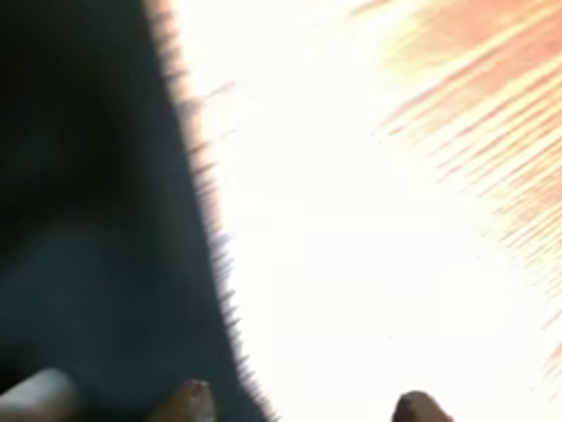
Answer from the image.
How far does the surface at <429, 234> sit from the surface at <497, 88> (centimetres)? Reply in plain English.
Straight-line distance, the surface at <497, 88> to the surface at <429, 234>: 4.7 cm.

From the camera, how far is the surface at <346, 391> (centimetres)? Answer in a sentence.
The range from the camera to the surface at <346, 391> is 21.5 cm.

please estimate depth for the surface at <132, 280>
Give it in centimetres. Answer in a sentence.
The estimated depth of the surface at <132, 280> from the camera is 18.0 cm.

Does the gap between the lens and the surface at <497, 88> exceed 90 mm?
Yes.

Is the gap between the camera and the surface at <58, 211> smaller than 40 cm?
Yes.

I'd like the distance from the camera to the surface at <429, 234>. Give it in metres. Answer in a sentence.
The distance between the lens and the surface at <429, 234> is 0.204 m.

